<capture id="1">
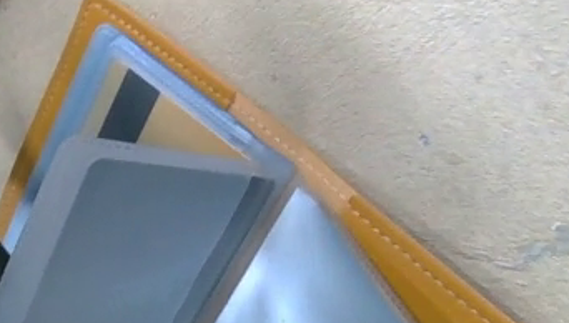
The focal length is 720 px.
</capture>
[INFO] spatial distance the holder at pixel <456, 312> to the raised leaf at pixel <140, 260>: 2.8 in
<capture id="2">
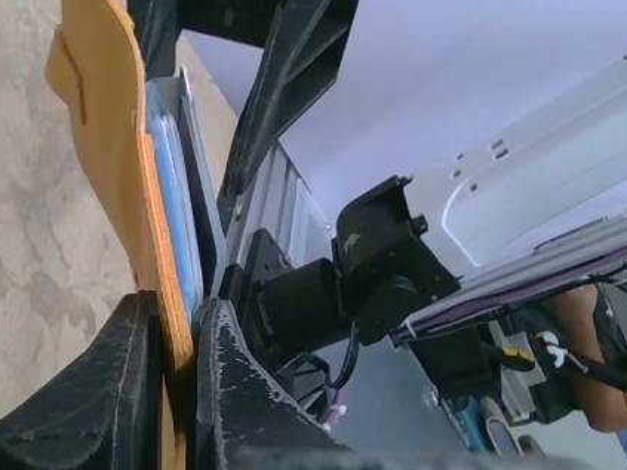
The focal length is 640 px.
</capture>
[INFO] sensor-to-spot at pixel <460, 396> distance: 36.4 in
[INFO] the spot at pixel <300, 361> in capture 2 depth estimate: 19.0 in
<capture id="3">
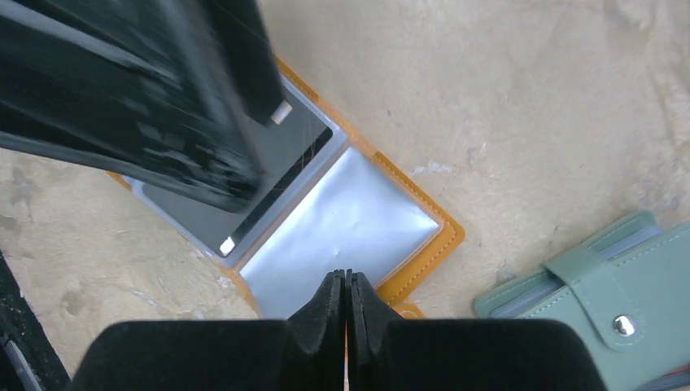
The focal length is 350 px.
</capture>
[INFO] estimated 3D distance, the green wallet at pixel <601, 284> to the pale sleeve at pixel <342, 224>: 4.9 in
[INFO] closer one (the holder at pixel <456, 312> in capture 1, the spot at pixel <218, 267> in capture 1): the holder at pixel <456, 312> in capture 1
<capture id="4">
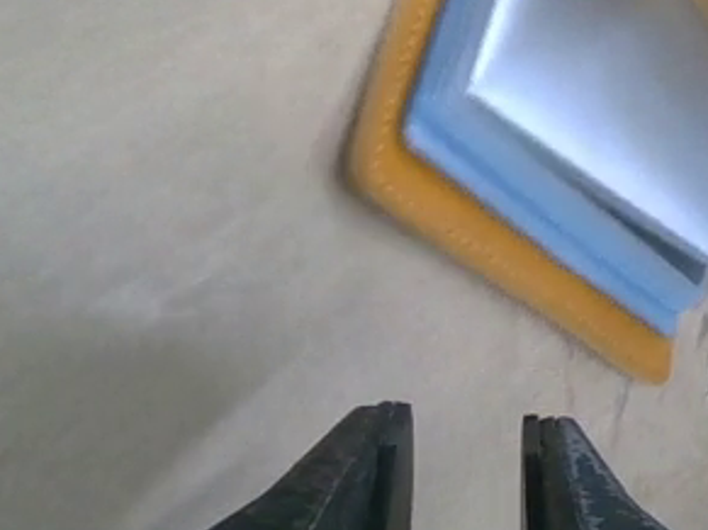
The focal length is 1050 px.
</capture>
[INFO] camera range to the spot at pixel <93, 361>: 6.1 in
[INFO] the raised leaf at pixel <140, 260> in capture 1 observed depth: 6.5 in
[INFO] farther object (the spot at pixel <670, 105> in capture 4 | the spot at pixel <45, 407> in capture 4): the spot at pixel <670, 105> in capture 4
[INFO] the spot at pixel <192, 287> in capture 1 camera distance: 7.3 in
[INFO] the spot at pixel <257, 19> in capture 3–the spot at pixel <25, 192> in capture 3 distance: 6.9 in
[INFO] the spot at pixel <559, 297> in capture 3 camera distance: 6.5 in
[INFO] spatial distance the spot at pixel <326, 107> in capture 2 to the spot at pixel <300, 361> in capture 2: 13.3 in
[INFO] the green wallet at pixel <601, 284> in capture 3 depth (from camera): 6.4 in
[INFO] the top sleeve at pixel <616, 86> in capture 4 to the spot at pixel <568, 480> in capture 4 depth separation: 3.7 in
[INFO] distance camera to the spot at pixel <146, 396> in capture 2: 3.3 in
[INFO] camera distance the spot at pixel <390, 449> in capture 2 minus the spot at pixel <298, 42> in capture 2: 17.9 in
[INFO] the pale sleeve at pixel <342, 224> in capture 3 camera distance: 6.8 in
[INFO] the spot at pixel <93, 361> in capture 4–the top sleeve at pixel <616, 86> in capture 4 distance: 4.3 in
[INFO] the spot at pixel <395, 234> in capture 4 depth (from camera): 7.5 in
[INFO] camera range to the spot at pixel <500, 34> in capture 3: 7.1 in
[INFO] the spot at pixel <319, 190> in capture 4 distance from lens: 7.0 in
